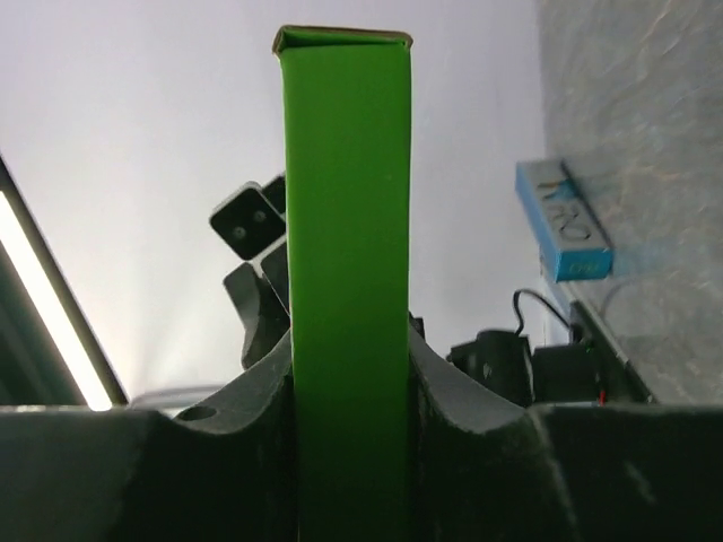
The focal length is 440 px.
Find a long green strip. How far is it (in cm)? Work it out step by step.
Location: (347, 93)
Opposite edges: (290, 285), (407, 285)
Size in pixels = 407 - 290 = 117 px
True size ~ 2.3 cm
Depth = focal length * true size / size in pixels = 440 * 2.3 / 117 = 8.6 cm
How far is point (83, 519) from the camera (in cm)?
2.9
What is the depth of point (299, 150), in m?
0.083
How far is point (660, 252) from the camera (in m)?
0.305
